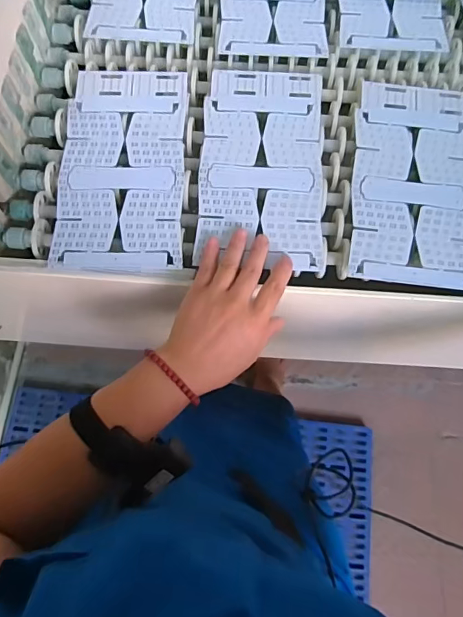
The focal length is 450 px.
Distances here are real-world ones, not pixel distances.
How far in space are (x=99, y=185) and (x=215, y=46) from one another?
23.5 centimetres

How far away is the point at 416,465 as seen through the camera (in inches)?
49.04

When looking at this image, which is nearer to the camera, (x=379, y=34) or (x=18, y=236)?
(x=18, y=236)

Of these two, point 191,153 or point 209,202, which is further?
point 191,153

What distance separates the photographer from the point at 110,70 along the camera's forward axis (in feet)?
1.718

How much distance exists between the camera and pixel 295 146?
488mm

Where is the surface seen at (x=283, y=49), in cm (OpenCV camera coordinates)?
(6.2, -30.7, 53.8)

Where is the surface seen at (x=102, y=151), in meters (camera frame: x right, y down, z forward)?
(-0.138, -0.167, 0.484)

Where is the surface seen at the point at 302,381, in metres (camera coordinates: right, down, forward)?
(0.213, 0.221, 1.366)

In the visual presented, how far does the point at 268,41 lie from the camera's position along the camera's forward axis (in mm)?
540

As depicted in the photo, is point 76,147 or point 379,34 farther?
point 379,34

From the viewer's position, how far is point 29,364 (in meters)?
1.429

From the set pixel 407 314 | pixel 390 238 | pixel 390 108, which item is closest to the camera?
pixel 390 238

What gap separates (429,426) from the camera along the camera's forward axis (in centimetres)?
130.0

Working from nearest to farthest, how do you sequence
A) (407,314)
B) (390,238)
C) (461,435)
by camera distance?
(390,238) → (407,314) → (461,435)

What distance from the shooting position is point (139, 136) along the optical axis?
1.610 feet

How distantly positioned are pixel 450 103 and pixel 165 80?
1.066 ft

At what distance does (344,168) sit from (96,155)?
0.268 metres

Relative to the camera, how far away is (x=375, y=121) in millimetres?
505

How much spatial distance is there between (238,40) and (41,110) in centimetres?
24.6

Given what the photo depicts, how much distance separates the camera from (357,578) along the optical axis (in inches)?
46.38

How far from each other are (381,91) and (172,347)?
379 millimetres

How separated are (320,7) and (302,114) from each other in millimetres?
168
